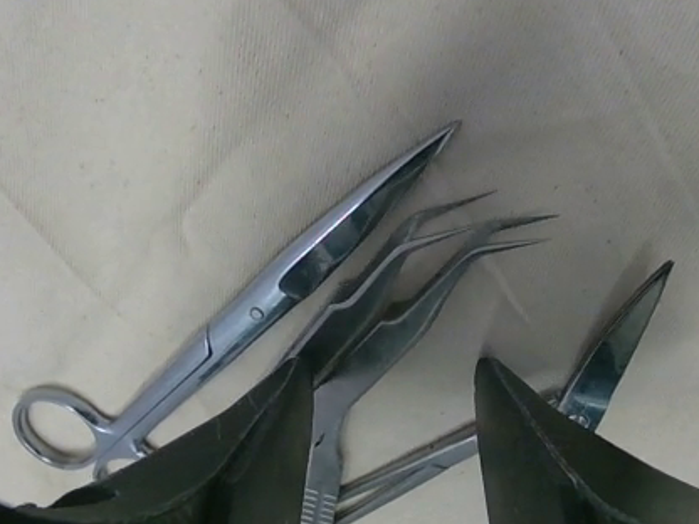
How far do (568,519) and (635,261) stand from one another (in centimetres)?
6.8

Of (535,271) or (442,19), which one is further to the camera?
(535,271)

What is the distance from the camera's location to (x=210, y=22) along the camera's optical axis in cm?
11.9

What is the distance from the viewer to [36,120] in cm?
13.9

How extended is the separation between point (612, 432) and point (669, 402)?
1.5 cm

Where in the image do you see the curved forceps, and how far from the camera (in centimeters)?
(409, 323), 14.2 centimeters

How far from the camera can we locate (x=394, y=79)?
11.6 cm

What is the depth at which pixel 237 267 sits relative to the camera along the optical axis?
0.147 metres

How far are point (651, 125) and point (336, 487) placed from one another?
12.1 centimetres

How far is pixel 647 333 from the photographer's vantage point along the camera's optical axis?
0.429ft

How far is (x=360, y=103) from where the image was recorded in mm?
120

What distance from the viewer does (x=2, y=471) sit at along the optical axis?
8.35 inches

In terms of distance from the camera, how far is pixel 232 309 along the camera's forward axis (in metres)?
0.152

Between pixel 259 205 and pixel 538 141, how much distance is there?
57 millimetres

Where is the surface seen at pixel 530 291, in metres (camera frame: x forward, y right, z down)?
(0.132, 0.037, 0.006)

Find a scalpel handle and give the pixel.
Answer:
(311,504)

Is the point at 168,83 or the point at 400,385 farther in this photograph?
the point at 400,385

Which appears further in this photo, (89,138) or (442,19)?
(89,138)

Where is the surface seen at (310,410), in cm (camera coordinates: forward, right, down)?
(14.6, -0.9, 3.3)
